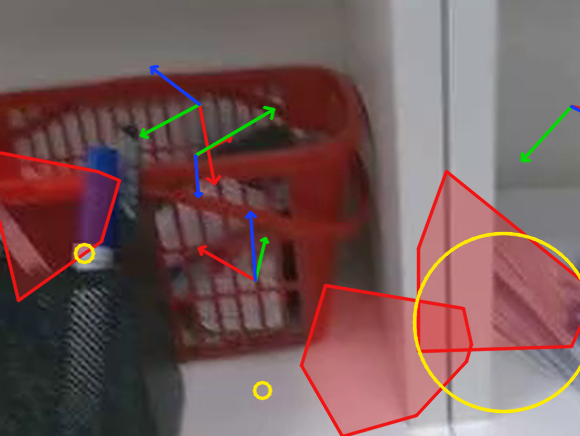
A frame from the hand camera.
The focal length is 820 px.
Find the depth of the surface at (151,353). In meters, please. 0.338 m
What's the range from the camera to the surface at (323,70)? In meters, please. 0.511 m
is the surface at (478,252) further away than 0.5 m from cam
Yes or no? no
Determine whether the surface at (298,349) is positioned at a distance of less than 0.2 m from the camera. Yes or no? no
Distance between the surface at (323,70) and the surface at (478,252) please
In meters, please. 0.217 m
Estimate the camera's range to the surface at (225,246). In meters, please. 0.398 m
